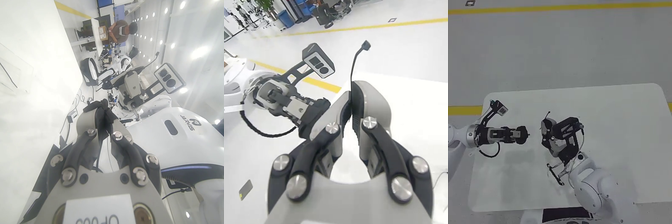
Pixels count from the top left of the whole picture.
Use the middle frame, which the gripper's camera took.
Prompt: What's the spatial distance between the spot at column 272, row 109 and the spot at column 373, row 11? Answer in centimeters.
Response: 337 cm

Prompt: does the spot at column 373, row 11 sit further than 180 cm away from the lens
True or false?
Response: True

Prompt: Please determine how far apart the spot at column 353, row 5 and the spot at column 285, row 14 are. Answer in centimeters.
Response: 270 cm

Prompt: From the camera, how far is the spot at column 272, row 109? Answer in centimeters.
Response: 27 cm

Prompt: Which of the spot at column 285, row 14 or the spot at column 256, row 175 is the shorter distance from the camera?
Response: The spot at column 256, row 175

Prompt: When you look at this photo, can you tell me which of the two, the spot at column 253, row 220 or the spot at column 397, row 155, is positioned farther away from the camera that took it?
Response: The spot at column 253, row 220

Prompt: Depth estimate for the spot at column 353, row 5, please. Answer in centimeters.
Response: 340 cm

